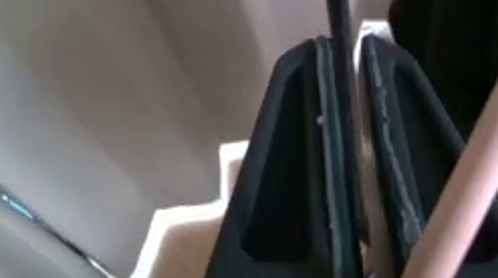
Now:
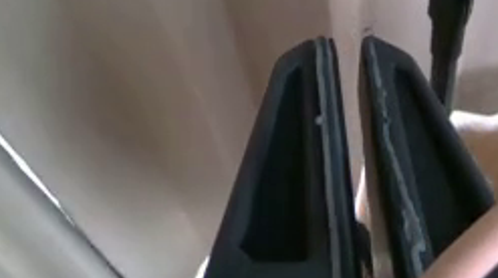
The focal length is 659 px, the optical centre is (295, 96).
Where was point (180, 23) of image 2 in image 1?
out of view
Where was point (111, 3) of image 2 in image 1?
out of view
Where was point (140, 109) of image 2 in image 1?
[54, 76]
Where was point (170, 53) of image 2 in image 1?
[71, 11]
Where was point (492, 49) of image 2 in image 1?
out of view
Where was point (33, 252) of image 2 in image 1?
out of view
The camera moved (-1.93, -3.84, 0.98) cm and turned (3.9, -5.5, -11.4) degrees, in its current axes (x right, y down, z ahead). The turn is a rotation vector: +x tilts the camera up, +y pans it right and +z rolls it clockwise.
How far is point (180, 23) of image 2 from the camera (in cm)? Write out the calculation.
In image 1: out of view, so can't triangulate
Depth ≈ 76.1 cm
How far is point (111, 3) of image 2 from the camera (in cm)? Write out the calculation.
In image 1: out of view, so can't triangulate
Depth ≈ 71.0 cm
